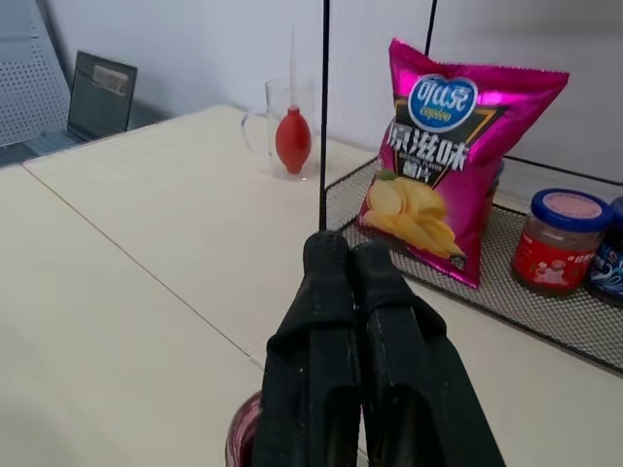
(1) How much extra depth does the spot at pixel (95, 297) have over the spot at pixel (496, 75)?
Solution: That's about 59 millimeters.
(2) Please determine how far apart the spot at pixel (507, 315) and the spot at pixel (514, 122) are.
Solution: It's about 154 millimeters.
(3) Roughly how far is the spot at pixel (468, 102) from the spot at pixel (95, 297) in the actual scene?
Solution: I get 351 millimeters.
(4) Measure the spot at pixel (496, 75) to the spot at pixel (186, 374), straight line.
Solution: That's roughly 318 millimeters.
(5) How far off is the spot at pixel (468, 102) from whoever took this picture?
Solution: The spot at pixel (468, 102) sits about 285 millimeters away.
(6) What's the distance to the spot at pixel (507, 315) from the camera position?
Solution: 313 millimeters.
